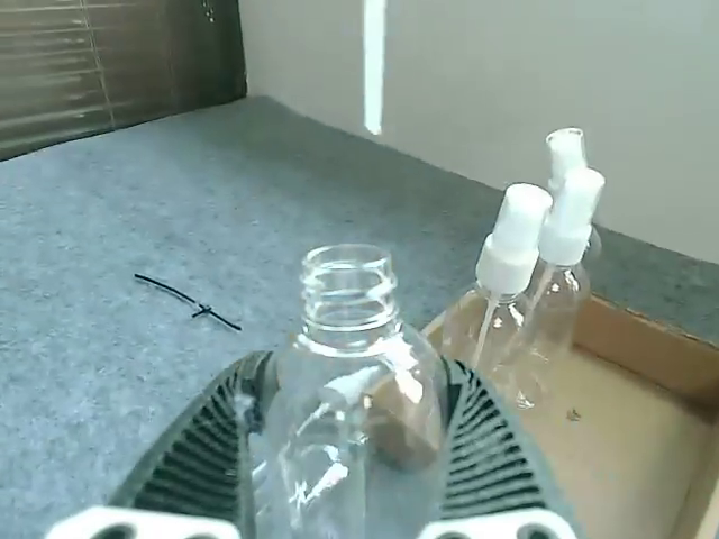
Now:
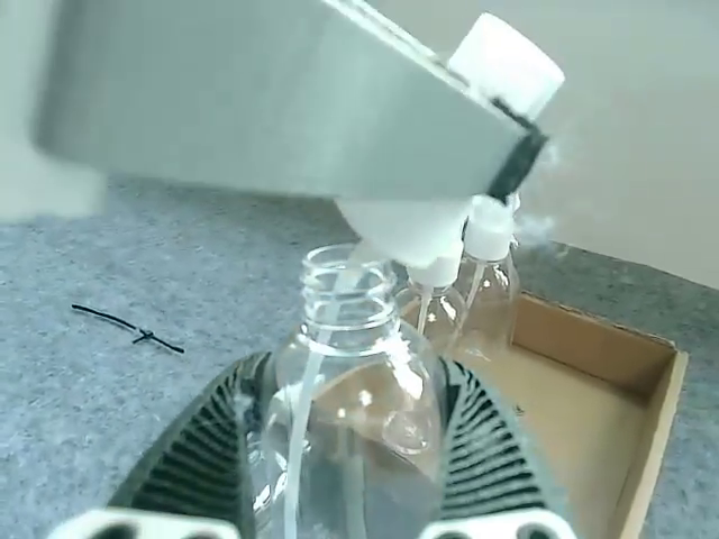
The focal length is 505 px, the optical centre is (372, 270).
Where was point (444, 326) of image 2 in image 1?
[510, 331]
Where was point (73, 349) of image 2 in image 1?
[136, 319]
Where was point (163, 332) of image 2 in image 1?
[221, 308]
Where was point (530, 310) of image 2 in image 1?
[594, 311]
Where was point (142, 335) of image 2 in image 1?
[200, 309]
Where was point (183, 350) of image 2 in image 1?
[240, 328]
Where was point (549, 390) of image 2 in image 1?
[609, 396]
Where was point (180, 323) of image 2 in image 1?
[237, 300]
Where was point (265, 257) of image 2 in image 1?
[320, 235]
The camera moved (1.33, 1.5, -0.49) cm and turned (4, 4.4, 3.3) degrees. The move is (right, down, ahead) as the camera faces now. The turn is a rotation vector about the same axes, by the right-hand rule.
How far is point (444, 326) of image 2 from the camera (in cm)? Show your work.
In image 1: (510, 331)
Lens distortion: small
Without the rotation = (510, 331) rotated by (-4, -4.4, -3.3) degrees = (475, 359)
Shift in y = 359 - 326 = 33 px
Pixels from centre = 359 - 270 = 89 px
Depth = (focal length * move down - pixels from centre * move ahead) / shift = (505 * 1.5 - 89 * (-0.49)) / 33 = (757.5 - (-43.61)) / 33 = 801.11 / 33 = 24.3 cm
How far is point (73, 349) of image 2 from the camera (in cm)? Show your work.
In image 1: (136, 319)
Lens distortion: small
Without the rotation = (136, 319) rotated by (-4, -4.4, -3.3) degrees = (89, 373)
Shift in y = 373 - 349 = 24 px
Pixels from centre = 373 - 270 = 103 px
Depth = (focal length * move down - pixels from centre * move ahead) / shift = (505 * 1.5 - 103 * (-0.49)) / 24 = (757.5 - (-50.47)) / 24 = 807.97 / 24 = 33.7 cm
